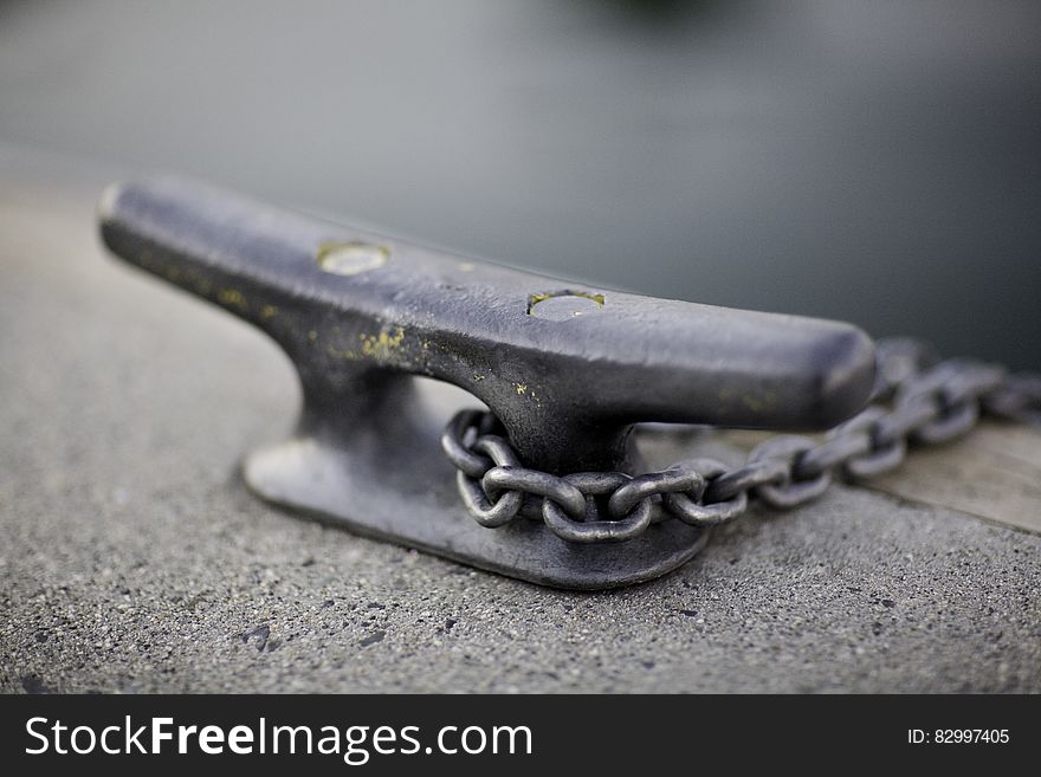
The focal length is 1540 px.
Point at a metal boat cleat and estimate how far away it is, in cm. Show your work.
Position in the image: (490, 356)
Edges: (111, 250), (851, 415)
Size in the image = √((851 - 111)² + (415 - 250)²) = 758 px
Physical size ≈ 33.0 cm
Distance = focal length · physical size / size in the image = 1540 · 33.0 / 758 = 67.0 cm
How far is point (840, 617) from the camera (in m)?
0.628
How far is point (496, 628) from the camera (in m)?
0.635
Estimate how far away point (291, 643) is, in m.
0.634
